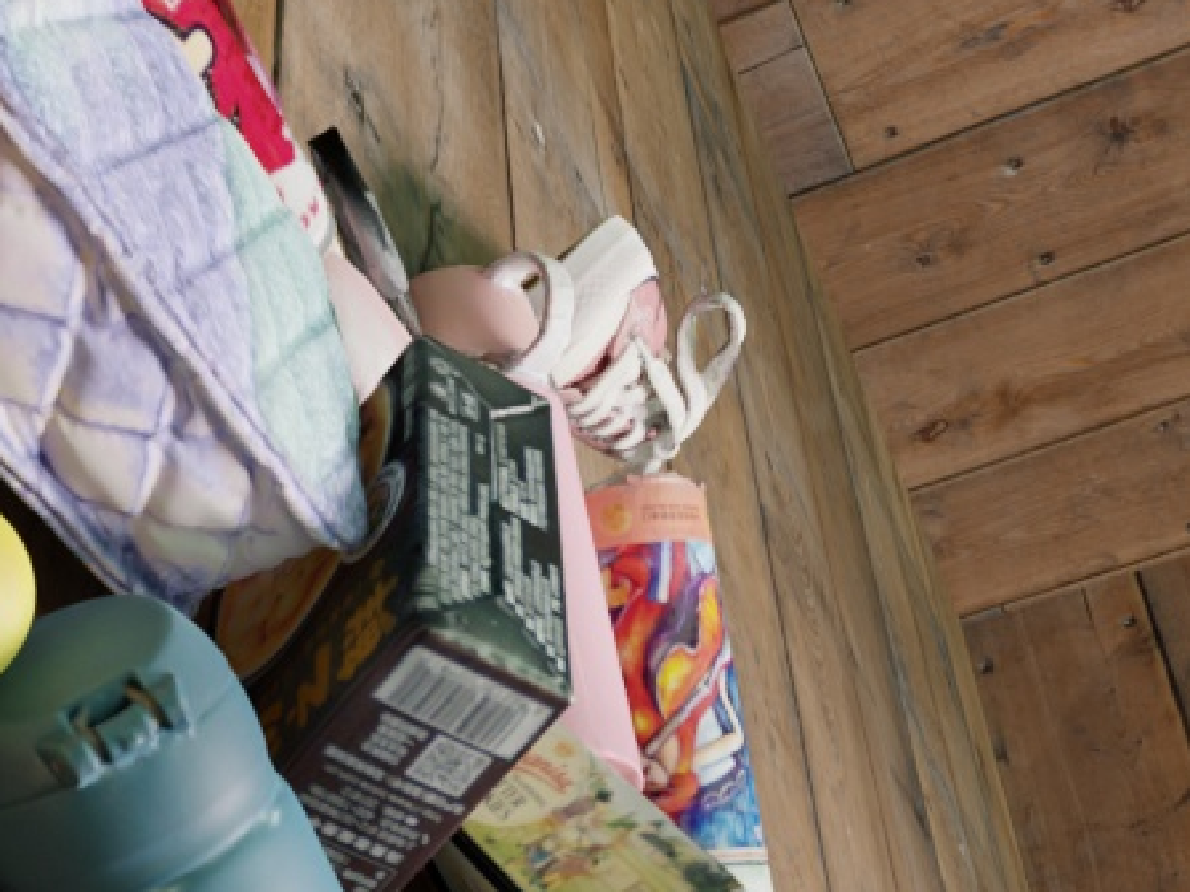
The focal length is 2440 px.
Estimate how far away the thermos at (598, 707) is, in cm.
81.2
